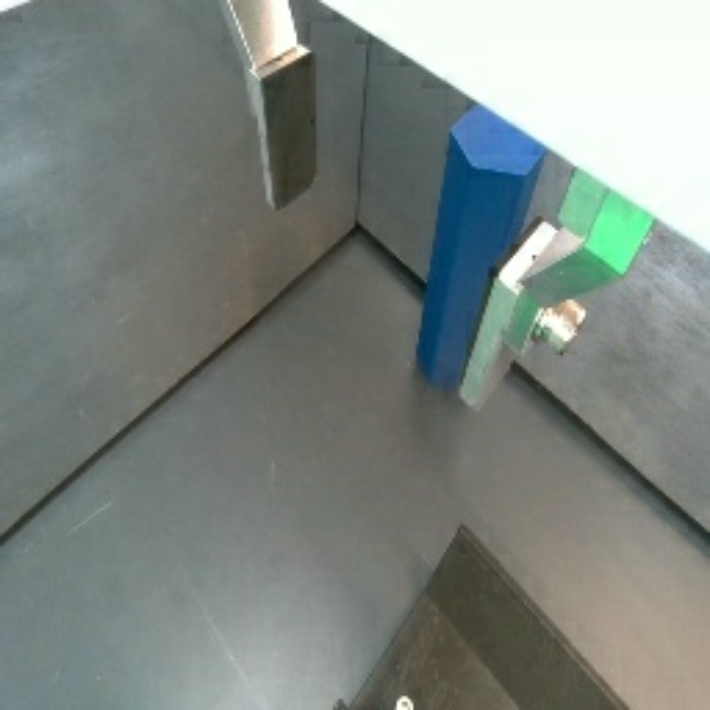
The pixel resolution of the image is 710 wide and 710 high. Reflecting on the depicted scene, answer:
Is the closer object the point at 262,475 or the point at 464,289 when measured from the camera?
the point at 464,289

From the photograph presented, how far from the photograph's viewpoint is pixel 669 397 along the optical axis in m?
0.285

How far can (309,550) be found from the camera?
282mm

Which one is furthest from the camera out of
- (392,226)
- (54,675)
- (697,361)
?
(392,226)

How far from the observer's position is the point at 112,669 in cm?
25.1

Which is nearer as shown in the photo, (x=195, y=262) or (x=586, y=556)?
(x=586, y=556)

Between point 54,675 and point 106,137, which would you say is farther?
point 106,137

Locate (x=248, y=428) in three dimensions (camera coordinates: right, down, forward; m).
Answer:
(-0.073, 0.039, 0.322)

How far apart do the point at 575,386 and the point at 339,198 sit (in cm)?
22.9

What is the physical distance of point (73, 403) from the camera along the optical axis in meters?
0.296

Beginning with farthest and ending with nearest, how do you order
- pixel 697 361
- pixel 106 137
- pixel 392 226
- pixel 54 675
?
pixel 392 226 > pixel 106 137 > pixel 697 361 > pixel 54 675

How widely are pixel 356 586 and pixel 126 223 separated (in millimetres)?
246

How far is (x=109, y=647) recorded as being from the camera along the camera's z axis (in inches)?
10.08

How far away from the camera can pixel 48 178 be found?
11.17 inches

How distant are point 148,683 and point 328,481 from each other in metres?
0.139

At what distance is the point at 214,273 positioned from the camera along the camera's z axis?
34.2 centimetres

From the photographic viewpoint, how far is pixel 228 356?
0.352 metres

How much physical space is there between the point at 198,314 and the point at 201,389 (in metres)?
0.044

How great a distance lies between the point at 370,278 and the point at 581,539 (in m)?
0.222

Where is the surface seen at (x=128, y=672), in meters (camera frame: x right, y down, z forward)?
(-0.127, 0.137, 0.250)

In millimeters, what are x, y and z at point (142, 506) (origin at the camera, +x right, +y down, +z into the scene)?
(-139, 76, 295)

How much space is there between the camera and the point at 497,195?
8.83 inches

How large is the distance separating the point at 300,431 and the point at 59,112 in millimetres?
229
